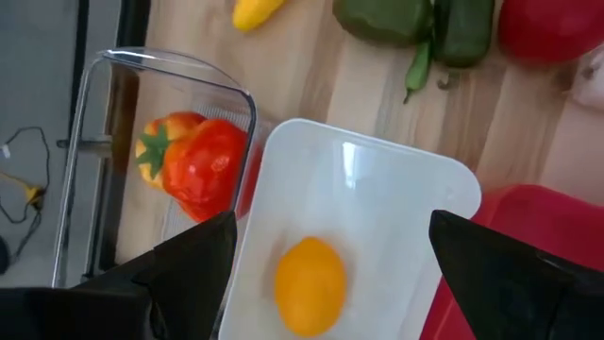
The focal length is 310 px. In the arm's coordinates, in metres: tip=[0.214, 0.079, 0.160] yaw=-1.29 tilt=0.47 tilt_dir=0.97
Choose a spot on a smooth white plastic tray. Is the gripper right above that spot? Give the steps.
Smooth white plastic tray: pixel (377, 217)
Going straight down, the gripper lands at: (376, 197)
Offset right in the picture ~ 0.001 m
Offset up in the picture ~ -0.018 m
Picture right, in the arm's axes = (cos(yaw), sin(yaw)) = (cos(-1.29), sin(-1.29)) = (0.277, -0.961)
Picture up, in the arm's axes = (-sin(yaw), cos(yaw)) = (0.961, 0.277)
Move = offset right * picture right + offset up * picture up = 0.001 * (0.277, -0.961) + (-0.018) * (0.961, 0.277) = (-0.017, -0.006) m
New position = tip + move = (0.214, 0.079) + (-0.017, -0.006) = (0.197, 0.073) m
Length of the move = sqrt((-0.017)**2 + (-0.006)**2) = 0.018 m
Lined up (within 0.02 m)? 0.018 < 0.02, so yes
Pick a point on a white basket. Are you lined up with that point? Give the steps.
White basket: pixel (396, 189)
Going straight down, the gripper lands at: (376, 197)
Offset right in the picture ~ 0.017 m
Offset up in the picture ~ 0.008 m
Picture right, in the arm's axes = (cos(yaw), sin(yaw)) = (cos(-1.29), sin(-1.29)) = (0.277, -0.961)
Picture up, in the arm's axes = (-sin(yaw), cos(yaw)) = (0.961, 0.277)
Move = offset right * picture right + offset up * picture up = 0.017 * (0.277, -0.961) + 0.008 * (0.961, 0.277) = (0.012, -0.014) m
New position = tip + move = (0.214, 0.079) + (0.012, -0.014) = (0.226, 0.065) m
Length of the move = sqrt(0.012**2 + (-0.014)**2) = 0.018 m
Lined up (within 0.02 m)? 0.018 < 0.02, so yes
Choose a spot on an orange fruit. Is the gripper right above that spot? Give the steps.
Orange fruit: pixel (310, 284)
Going straight down, the gripper lands at: (376, 197)
Offset right in the picture ~ -0.046 m
Offset up in the picture ~ -0.065 m
Picture right, in the arm's axes = (cos(yaw), sin(yaw)) = (cos(-1.29), sin(-1.29)) = (0.277, -0.961)
Picture up, in the arm's axes = (-sin(yaw), cos(yaw)) = (0.961, 0.277)
Move = offset right * picture right + offset up * picture up = -0.046 * (0.277, -0.961) + (-0.065) * (0.961, 0.277) = (-0.075, 0.026) m
New position = tip + move = (0.214, 0.079) + (-0.075, 0.026) = (0.139, 0.105) m
Length of the move = sqrt((-0.075)**2 + 0.026**2) = 0.079 m
Lined up (within 0.02 m)? 0.079 >= 0.02, so no
